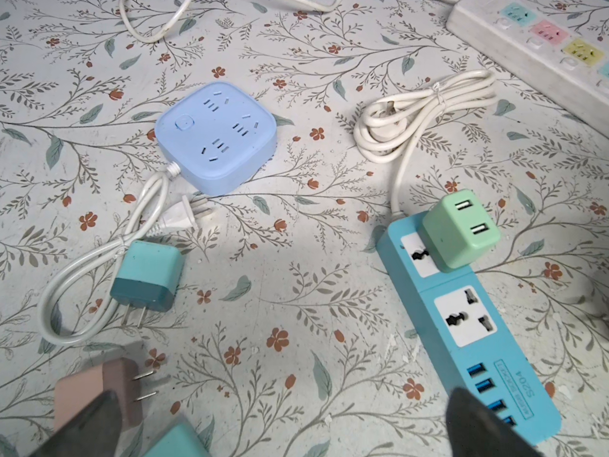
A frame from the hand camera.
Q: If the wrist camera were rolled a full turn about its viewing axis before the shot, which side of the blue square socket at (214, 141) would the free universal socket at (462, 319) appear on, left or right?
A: Right
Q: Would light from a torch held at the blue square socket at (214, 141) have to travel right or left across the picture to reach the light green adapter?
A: Right
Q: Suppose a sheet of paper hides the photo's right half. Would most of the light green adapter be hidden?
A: Yes
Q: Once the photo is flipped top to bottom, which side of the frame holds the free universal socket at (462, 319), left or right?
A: Right
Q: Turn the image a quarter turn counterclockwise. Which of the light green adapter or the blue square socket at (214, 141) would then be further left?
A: The blue square socket
